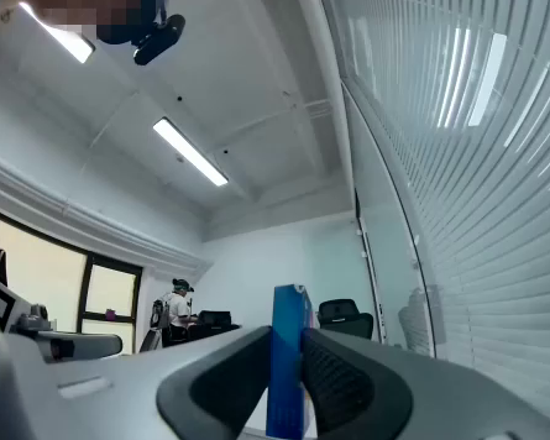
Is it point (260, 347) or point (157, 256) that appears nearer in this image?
point (260, 347)

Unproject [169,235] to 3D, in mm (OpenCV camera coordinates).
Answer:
(-1945, 258, 3216)

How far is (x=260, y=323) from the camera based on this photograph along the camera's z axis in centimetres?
261.1

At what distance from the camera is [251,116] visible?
2.49 meters

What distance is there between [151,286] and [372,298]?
135.73 inches

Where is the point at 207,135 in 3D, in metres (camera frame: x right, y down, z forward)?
(-1.025, -1.280, 2.646)

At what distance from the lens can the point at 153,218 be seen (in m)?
2.99

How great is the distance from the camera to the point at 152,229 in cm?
292.0

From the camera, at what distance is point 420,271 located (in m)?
0.45

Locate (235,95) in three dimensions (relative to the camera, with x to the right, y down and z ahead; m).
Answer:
(-0.531, -1.632, 2.222)

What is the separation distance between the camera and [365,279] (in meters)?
2.22

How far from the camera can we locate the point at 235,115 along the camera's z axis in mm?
2456

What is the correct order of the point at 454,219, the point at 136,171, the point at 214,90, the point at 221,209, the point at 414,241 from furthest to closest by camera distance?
the point at 221,209
the point at 136,171
the point at 214,90
the point at 414,241
the point at 454,219

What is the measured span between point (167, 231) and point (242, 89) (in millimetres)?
2635

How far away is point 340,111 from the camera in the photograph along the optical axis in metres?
1.57

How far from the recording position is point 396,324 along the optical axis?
89.7 cm

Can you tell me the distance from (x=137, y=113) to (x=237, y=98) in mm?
1418

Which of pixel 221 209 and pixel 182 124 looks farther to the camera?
pixel 221 209

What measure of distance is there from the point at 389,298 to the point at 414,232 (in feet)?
2.52

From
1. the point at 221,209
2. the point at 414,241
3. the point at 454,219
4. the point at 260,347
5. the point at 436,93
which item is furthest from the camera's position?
the point at 221,209

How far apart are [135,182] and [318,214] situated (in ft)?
10.22

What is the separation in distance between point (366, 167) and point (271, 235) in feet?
7.42

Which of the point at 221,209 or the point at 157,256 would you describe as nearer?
the point at 157,256
